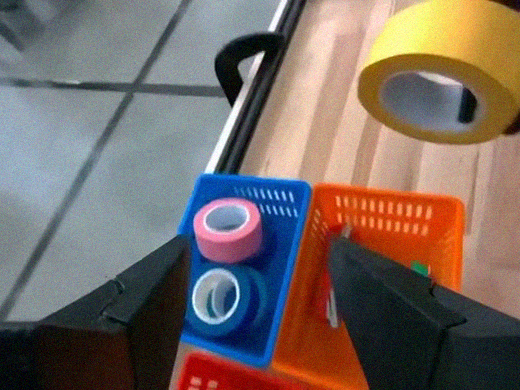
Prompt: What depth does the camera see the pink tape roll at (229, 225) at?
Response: Approximately 329mm

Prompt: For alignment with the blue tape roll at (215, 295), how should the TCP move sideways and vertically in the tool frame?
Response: 24mm to the left; 121mm down

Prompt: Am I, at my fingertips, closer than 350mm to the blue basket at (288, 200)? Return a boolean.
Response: True

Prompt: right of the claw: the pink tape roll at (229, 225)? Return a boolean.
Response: False

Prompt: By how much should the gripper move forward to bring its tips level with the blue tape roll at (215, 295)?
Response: Approximately 151mm

